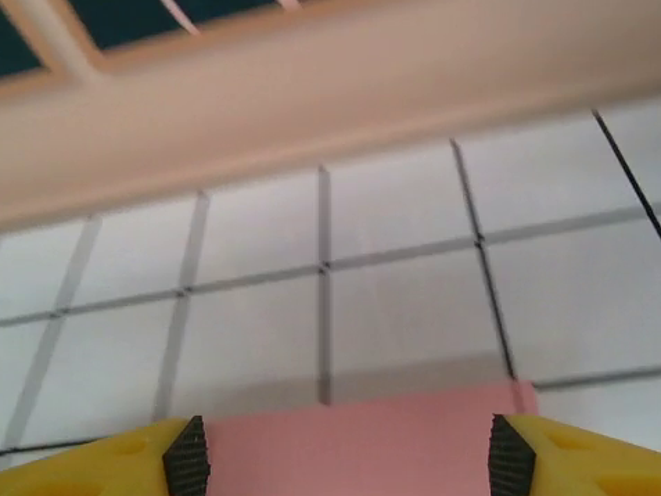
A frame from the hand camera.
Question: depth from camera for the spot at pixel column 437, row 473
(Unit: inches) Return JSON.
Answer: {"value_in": 8.6}

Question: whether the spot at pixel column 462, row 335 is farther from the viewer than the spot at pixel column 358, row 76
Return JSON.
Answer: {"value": false}

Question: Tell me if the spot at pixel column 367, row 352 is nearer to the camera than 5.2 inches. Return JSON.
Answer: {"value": false}

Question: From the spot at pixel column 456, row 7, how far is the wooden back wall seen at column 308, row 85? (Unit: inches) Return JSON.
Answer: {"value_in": 4.6}

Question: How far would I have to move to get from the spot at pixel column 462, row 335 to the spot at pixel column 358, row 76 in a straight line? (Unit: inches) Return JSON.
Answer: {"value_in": 8.2}

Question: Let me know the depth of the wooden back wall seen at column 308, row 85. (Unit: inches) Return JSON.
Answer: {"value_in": 16.0}

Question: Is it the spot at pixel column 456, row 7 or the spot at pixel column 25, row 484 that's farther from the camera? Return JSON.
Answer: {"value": "spot at pixel column 456, row 7"}

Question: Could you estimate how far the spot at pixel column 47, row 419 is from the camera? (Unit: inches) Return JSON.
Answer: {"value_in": 13.3}

